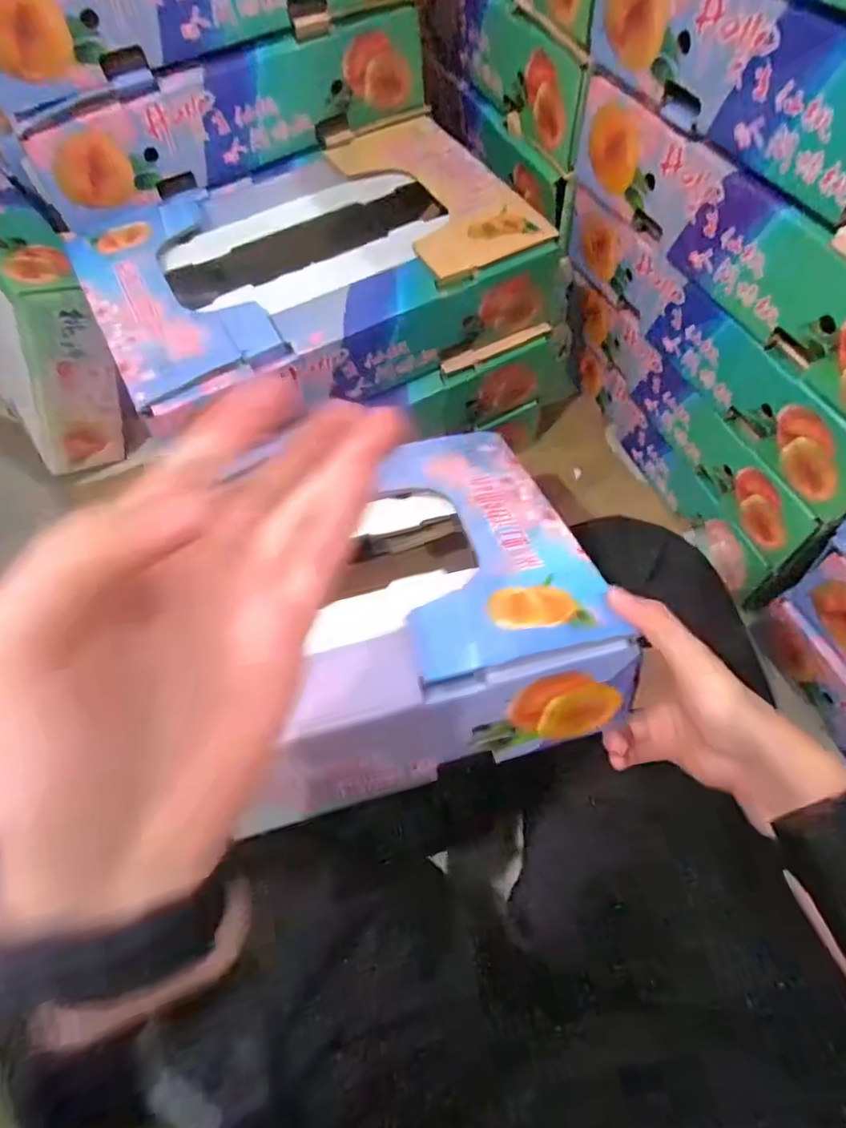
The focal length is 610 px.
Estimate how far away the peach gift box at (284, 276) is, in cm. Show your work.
Edges: (119, 377), (554, 226)
Actual size ≈ 45.6 cm
Size in pixels = √((554 - 119)² + (377 - 226)²) = 460 px
Distance from the camera = focal length · actual size / size in pixels = 610 · 45.6 / 460 = 60.5 cm
